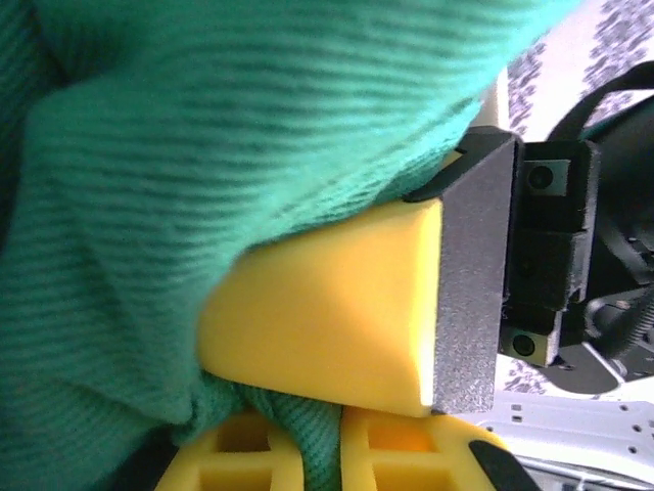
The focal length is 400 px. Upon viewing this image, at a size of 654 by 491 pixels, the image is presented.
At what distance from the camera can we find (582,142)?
99mm

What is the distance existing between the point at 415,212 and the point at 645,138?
0.128 m

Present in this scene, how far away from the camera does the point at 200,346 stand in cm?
6.5

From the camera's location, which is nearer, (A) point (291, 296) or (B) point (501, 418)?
(A) point (291, 296)

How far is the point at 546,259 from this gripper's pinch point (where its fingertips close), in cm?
6.4

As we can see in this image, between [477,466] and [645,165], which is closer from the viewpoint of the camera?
[477,466]

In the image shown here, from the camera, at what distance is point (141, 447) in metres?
0.064

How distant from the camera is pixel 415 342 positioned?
0.063 m

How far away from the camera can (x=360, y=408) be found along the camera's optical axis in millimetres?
72

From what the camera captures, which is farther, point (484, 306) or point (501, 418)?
point (501, 418)

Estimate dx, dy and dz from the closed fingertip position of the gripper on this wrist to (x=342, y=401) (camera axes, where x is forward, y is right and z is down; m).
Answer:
(-0.028, 0.003, -0.009)

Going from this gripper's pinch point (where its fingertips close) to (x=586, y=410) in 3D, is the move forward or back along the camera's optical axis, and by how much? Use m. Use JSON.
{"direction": "forward", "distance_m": 0.269}

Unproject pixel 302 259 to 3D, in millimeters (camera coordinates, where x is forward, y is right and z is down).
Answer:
(61, -3, 2)

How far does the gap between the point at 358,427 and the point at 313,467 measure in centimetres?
1.0

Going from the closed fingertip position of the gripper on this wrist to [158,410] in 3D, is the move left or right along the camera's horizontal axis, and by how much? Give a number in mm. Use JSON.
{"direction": "left", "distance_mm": 26}

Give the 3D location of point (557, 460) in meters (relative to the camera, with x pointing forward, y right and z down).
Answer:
(0.359, 0.214, 0.191)

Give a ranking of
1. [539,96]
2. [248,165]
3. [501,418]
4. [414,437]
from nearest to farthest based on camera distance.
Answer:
[248,165] < [414,437] < [501,418] < [539,96]

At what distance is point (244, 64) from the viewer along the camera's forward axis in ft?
0.145

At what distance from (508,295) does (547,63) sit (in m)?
0.650

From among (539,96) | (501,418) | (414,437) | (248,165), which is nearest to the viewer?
(248,165)

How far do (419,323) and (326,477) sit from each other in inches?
1.09

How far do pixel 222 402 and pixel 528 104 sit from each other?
0.697 meters

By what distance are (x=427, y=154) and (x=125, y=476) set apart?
65 millimetres

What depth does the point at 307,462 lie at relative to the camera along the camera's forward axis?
6.2 cm

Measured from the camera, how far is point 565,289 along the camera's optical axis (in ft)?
0.322

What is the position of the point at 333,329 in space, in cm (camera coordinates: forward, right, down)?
(6.2, 0.2, 1.3)

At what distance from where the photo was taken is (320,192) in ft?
0.183
